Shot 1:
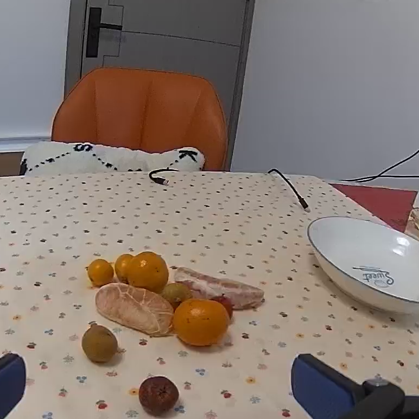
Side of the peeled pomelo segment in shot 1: left.
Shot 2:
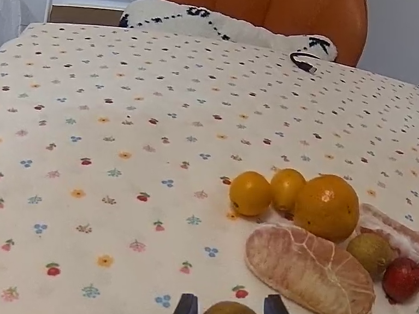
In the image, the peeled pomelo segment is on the right.
